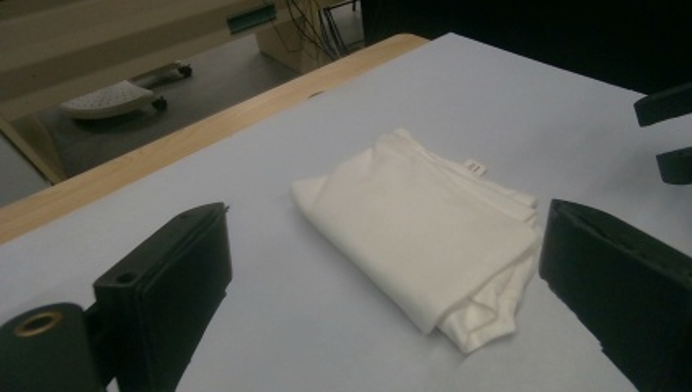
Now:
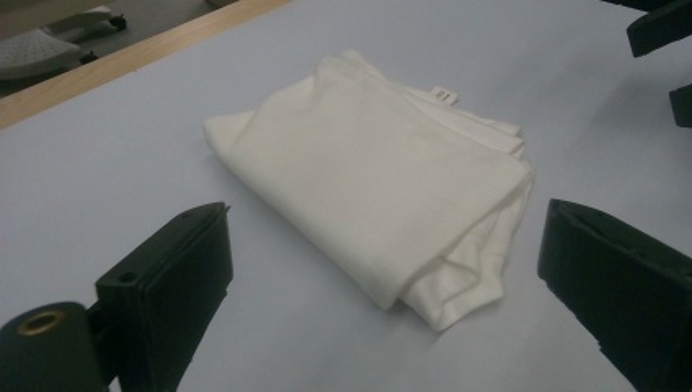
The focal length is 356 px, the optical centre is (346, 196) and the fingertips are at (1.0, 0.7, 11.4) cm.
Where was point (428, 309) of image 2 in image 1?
[458, 335]
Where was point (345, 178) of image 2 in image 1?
[397, 234]
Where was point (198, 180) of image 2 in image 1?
[283, 228]
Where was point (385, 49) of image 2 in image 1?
[428, 125]
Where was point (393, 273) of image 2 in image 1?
[433, 307]
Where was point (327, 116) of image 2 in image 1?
[383, 184]
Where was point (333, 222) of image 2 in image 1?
[389, 267]
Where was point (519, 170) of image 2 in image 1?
[531, 235]
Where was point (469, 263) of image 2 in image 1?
[490, 304]
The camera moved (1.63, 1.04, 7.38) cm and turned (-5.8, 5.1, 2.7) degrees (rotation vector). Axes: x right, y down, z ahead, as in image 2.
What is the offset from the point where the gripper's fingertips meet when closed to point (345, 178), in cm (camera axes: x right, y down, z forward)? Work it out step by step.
In image 1: (397, 234)
Lens distortion: small
With the camera's turn undone = (397, 234) rotated by (5.8, -5.1, -2.7) degrees = (366, 196)
Disparity in x = 366 - 345 = 21 px
Pixels from centre = 366 - 346 = 20 px
Depth = (focal length * move right - pixels from centre * move ahead) / disparity = (356 * 1.63 - 20 * 7.38) / 21 = (580.28 - 147.6) / 21 = 432.68 / 21 = 20.6 cm
Right of the camera = (x - centre x) * depth / focal length = (345 - 346) * 20.6 / 356 = -0.1 cm
Down from the camera = (y - centre y) * depth / focal length = (178 - 196) * 20.6 / 356 = -1.0 cm
From the fingertips = (right, down, depth) - fingertips = (-0.1, -1.0, 20.6) - (1.0, 0.7, 11.4) = (-1.1, -1.7, 9.2) cm
Between the fingers? no
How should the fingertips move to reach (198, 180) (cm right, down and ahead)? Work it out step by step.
In image 1: (283, 228)
Lens distortion: small
With the camera's turn undone = (283, 228) rotated by (5.8, -5.1, -2.7) degrees = (251, 196)
Disparity in x = 251 - 198 = 53 px
Pixels from centre = 251 - 346 = -95 px
Depth = (focal length * move right - pixels from centre * move ahead) / disparity = (356 * 1.63 - (-95) * 7.38) / 53 = (580.28 - (-701.1)) / 53 = 1281.38 / 53 = 24.2 cm
Right of the camera = (x - centre x) * depth / focal length = (198 - 346) * 24.2 / 356 = -10.1 cm
Down from the camera = (y - centre y) * depth / focal length = (180 - 196) * 24.2 / 356 = -1.1 cm
From the fingertips = (right, down, depth) - fingertips = (-10.1, -1.1, 24.2) - (1.0, 0.7, 11.4) = (-11.1, -1.8, 12.8) cm
Between the fingers? no
